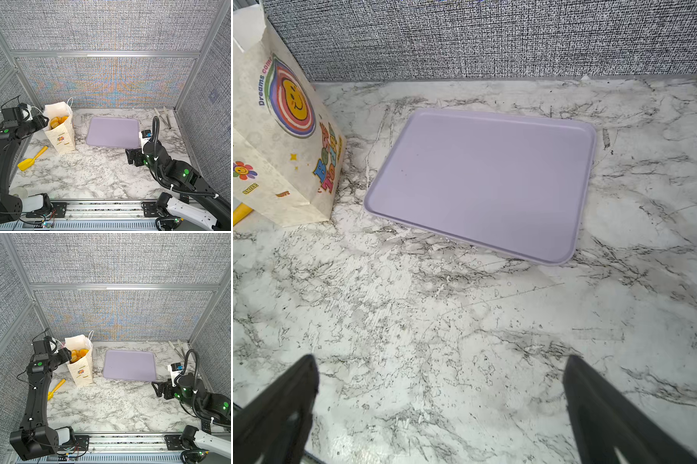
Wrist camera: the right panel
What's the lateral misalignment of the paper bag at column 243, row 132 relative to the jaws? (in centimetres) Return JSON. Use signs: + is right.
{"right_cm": -27.1}

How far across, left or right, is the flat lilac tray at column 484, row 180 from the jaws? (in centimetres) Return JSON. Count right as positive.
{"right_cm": 8.1}

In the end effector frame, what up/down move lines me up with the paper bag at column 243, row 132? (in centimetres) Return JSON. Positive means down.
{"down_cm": -3.1}

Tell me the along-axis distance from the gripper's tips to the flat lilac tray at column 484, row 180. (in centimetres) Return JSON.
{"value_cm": 39.2}

